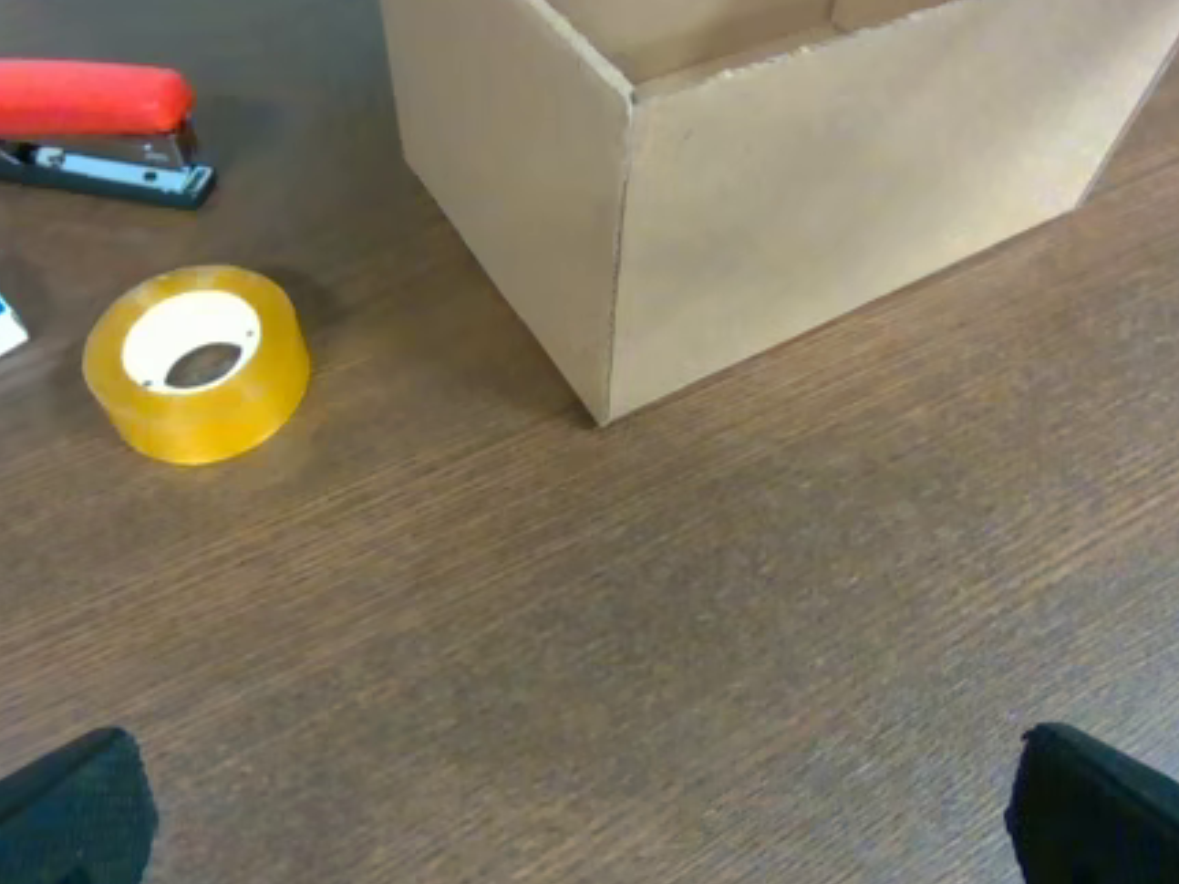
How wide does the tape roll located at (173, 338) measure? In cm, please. 5.3
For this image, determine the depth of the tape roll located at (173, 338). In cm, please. 24.7
